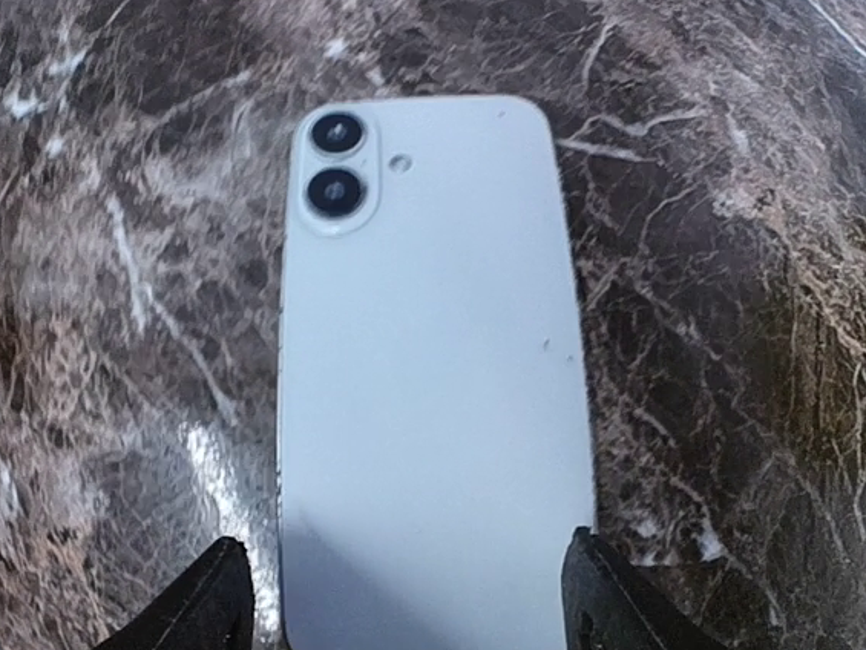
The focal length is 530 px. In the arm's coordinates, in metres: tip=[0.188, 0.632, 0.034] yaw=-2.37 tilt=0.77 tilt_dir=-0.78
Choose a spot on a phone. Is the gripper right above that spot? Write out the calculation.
Phone: pixel (437, 436)
Going straight down, the gripper lands at: (410, 558)
Offset right in the image ~ 0.006 m
Offset up in the image ~ 0.028 m
Image right, in the arm's axes = (cos(yaw), sin(yaw)) = (cos(-2.37), sin(-2.37)) = (-0.717, -0.697)
Image up, in the arm's axes = (-sin(yaw), cos(yaw)) = (0.697, -0.717)
Move = offset right * image right + offset up * image up = 0.006 * (-0.717, -0.697) + 0.028 * (0.697, -0.717) = (0.015, -0.024) m
New position = tip + move = (0.188, 0.632) + (0.015, -0.024) = (0.203, 0.608) m
Length of the move = sqrt(0.015**2 + (-0.024)**2) = 0.028 m
Lined up (within 0.02 m)? 0.028 >= 0.02, so no
